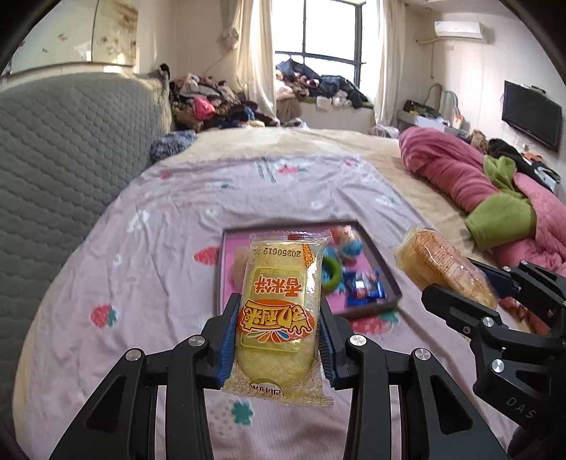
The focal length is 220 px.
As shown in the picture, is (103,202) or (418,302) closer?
(418,302)

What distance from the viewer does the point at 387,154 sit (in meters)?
1.07

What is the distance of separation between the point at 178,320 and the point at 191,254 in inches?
6.08

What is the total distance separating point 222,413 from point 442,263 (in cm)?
28.2

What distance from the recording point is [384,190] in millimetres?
663

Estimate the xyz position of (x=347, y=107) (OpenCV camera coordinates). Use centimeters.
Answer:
(89.5, -178.5, 238.4)

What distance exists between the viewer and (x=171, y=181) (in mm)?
680

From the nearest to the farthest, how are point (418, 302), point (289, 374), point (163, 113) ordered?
point (289, 374), point (418, 302), point (163, 113)

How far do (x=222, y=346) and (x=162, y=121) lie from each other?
1.52m

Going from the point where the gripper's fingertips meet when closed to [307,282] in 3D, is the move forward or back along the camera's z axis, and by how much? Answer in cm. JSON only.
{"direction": "back", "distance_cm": 2.3}

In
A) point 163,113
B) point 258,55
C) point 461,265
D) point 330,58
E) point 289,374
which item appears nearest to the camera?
point 289,374

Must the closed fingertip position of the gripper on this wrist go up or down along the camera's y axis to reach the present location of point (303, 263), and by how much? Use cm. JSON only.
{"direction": "up", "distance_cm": 2.4}

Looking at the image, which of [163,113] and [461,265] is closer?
[461,265]

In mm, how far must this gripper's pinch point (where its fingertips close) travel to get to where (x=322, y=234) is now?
369

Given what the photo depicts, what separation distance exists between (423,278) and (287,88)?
274.8 centimetres

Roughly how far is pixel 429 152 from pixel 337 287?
2.570ft

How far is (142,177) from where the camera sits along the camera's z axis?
0.70 meters

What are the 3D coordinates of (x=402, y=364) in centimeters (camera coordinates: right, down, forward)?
(4.8, 4.8, 6.6)

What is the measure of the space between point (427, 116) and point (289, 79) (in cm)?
193.5

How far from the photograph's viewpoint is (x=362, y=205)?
0.58 meters

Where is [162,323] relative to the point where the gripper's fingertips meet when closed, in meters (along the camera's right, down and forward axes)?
(-0.189, 0.096, 0.169)

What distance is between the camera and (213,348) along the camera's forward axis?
0.07 m

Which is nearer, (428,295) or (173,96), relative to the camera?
(428,295)

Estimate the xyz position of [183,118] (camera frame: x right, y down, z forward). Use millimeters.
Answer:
(-734, -949, 1354)

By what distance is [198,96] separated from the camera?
141.8 cm

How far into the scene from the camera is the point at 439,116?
2.11m

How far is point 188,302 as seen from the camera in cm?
34.0
